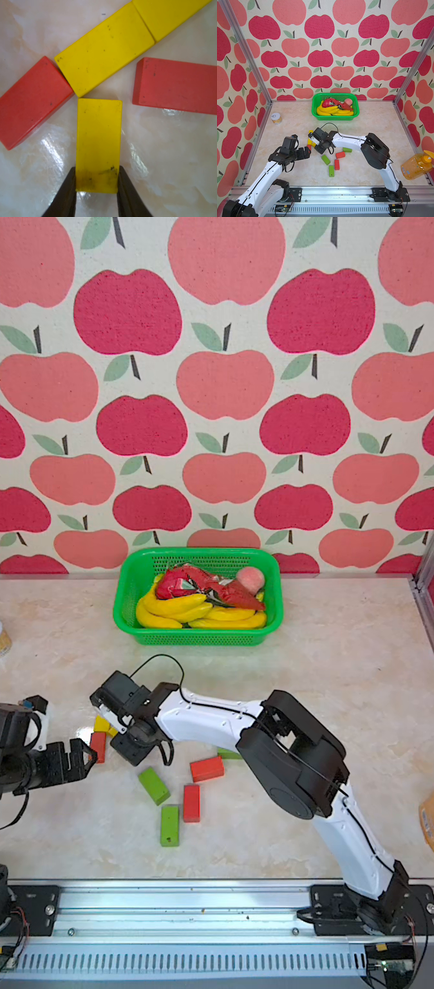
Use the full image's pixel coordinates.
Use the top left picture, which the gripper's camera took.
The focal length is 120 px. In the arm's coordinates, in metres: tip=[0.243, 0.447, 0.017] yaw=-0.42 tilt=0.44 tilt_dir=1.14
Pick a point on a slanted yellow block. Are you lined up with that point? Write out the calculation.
Slanted yellow block: at (99, 134)
Where the gripper would land: (96, 173)
Offset right in the picture ~ 0.001 m
Offset up in the picture ~ 0.031 m
Picture right, in the arm's axes = (cos(yaw), sin(yaw)) = (cos(-0.42), sin(-0.42)) = (0.913, -0.408)
Picture up, in the arm's axes = (-sin(yaw), cos(yaw)) = (0.408, 0.913)
Move = offset right * picture right + offset up * picture up = 0.001 * (0.913, -0.408) + 0.031 * (0.408, 0.913) = (0.014, 0.028) m
New position = tip + move = (0.243, 0.447) + (0.014, 0.028) = (0.257, 0.475) m
Distance to move = sqrt(0.014**2 + 0.028**2) = 0.031 m
Lined up (within 0.02 m)? 0.031 >= 0.02, so no
